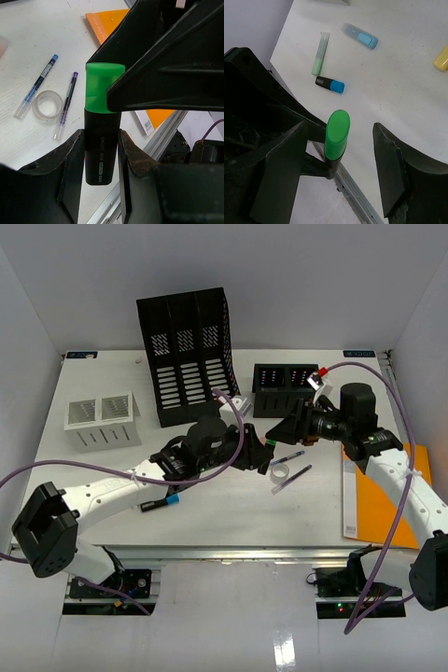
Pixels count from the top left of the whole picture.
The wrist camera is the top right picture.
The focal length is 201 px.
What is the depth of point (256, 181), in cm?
6.5
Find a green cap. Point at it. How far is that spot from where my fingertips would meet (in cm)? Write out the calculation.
Where the fingertips would meet: pixel (340, 126), depth ≈ 14.9 cm
Green cap: pixel (337, 129), depth ≈ 13.2 cm
Ahead = object depth − fingertip depth = 13.2 − 14.9 = -1.7 cm
Right of the fingertips ≈ -0.1 cm
Down from the fingertips ≈ 0.0 cm
Straight-line distance = √(ahead² + right² + down²) = √((-1.7)² + (-0.1)² + 0.0²) = 1.7 cm
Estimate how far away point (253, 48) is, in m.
0.76
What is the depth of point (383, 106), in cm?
39.0
